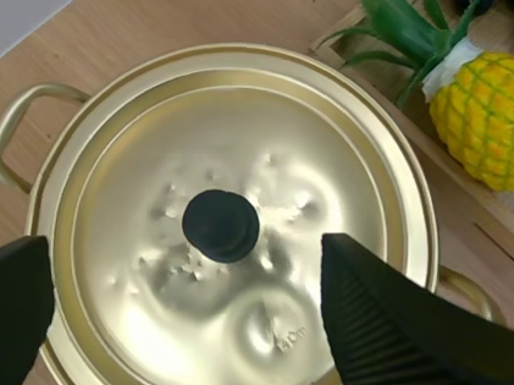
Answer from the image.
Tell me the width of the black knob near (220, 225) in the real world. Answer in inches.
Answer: 0.9 in.
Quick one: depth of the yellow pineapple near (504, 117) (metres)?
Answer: 0.208 m.
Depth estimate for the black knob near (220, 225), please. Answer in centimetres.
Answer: 17.0 cm.
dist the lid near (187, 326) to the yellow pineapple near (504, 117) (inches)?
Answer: 6.4 in.
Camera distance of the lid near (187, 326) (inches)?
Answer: 7.4 in.
